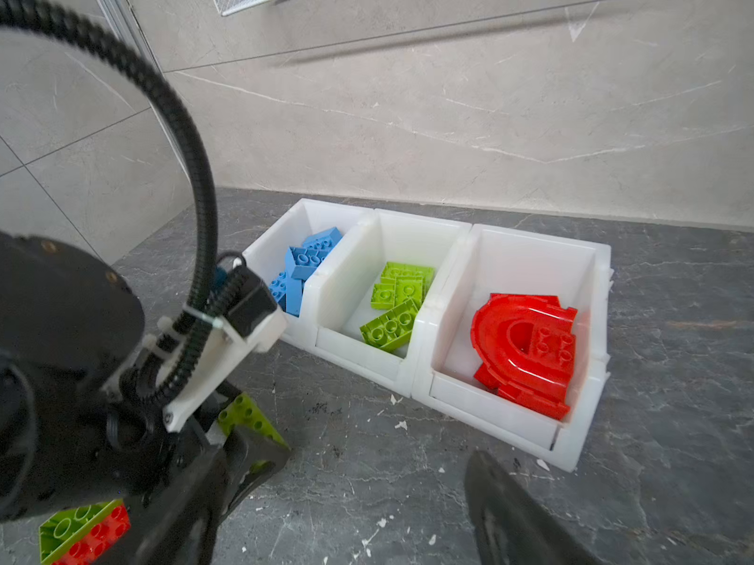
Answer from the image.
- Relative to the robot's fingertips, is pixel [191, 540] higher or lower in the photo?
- lower
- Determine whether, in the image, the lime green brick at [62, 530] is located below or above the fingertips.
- below
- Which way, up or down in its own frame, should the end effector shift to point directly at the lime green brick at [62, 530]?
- down
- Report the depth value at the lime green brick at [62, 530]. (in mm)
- 265 millimetres
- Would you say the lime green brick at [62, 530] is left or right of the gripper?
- left
